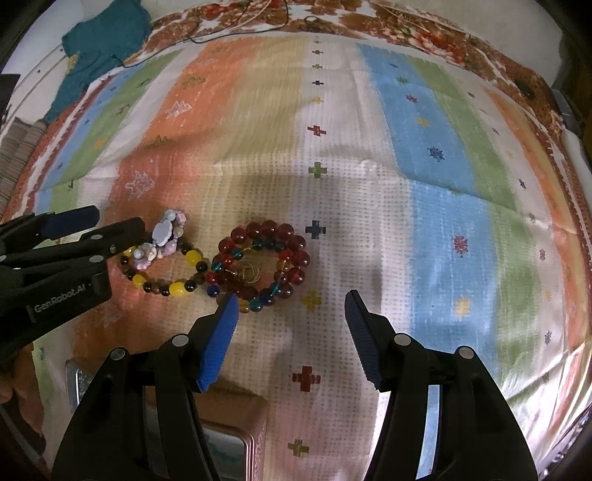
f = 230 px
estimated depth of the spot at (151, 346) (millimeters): 148
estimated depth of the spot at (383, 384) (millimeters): 64
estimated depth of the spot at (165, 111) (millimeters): 245
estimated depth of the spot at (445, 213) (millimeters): 182
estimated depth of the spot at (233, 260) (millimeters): 172
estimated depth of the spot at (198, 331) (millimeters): 82
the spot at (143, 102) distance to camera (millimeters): 258
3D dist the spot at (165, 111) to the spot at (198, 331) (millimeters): 310
